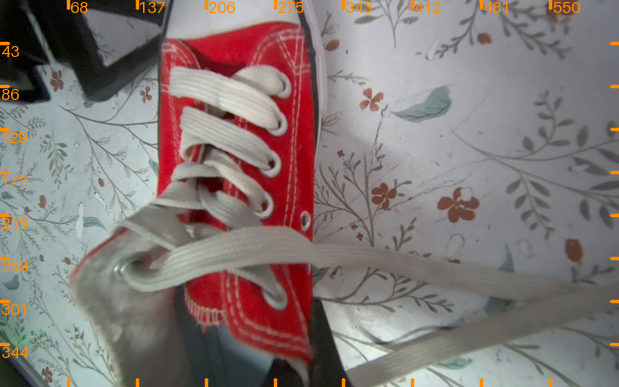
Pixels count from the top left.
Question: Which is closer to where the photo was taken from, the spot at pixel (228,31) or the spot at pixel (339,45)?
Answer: spot at pixel (228,31)

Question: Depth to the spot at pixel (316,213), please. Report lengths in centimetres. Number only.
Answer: 13.0

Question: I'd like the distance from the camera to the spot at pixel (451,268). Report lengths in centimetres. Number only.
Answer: 11.0

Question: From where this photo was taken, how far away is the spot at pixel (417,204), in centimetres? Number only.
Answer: 11.5

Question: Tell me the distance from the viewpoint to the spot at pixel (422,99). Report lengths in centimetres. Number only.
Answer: 11.4

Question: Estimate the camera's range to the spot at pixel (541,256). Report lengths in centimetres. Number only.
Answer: 10.0

